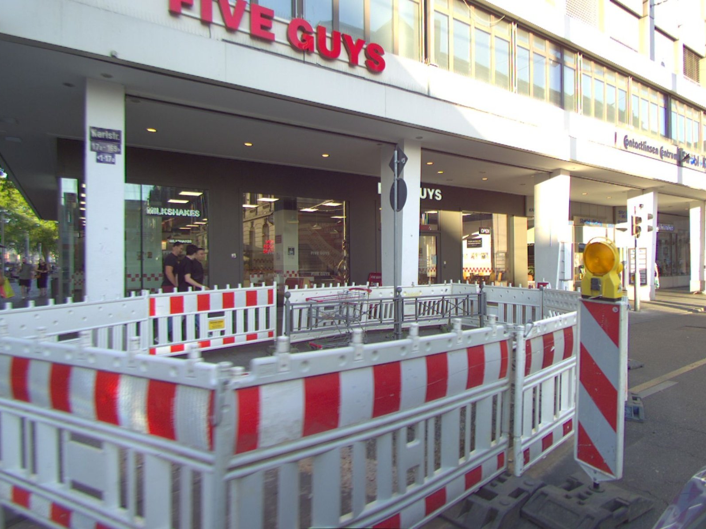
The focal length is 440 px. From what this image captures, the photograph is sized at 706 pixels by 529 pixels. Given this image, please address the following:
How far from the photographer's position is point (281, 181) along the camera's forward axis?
39.2ft

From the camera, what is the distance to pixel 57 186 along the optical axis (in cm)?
917

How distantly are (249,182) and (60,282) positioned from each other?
4767mm

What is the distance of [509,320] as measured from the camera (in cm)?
898

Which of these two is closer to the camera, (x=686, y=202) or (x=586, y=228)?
(x=586, y=228)

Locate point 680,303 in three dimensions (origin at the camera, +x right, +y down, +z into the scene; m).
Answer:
(10.94, 1.27, 14.57)

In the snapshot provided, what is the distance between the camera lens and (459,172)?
13.4 m

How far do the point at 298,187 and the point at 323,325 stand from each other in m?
5.85

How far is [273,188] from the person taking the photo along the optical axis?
11.8 metres

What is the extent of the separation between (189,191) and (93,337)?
5835 millimetres

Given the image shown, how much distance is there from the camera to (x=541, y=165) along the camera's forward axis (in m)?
12.6

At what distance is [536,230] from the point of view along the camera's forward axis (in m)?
13.5

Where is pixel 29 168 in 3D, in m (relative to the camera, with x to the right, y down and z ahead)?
(-8.78, -2.52, 11.94)

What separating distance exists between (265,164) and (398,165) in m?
4.91

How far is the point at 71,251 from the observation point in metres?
25.3

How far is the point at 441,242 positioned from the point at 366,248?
3202 mm

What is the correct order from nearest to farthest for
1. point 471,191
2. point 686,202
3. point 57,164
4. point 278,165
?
1. point 57,164
2. point 278,165
3. point 471,191
4. point 686,202

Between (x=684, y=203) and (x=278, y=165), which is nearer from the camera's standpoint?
(x=278, y=165)

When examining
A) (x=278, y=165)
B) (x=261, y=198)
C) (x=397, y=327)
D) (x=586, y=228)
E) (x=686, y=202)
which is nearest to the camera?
(x=397, y=327)

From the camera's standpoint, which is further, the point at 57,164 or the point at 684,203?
the point at 684,203

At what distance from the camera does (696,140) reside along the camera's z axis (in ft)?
55.5

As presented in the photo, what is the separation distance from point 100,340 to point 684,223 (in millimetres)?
30522

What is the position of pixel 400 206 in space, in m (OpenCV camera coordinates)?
(1.06, -1.25, 9.76)
